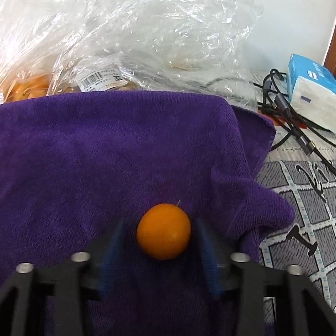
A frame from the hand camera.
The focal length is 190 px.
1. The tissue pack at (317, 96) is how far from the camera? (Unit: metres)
0.184 metres.
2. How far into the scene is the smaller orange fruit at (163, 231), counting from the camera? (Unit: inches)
3.9 inches.
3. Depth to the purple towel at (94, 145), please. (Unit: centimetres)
16.6 centimetres.
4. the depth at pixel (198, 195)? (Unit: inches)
5.4 inches.
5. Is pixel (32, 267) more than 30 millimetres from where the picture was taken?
Yes.
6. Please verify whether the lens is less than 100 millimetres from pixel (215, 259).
Yes.
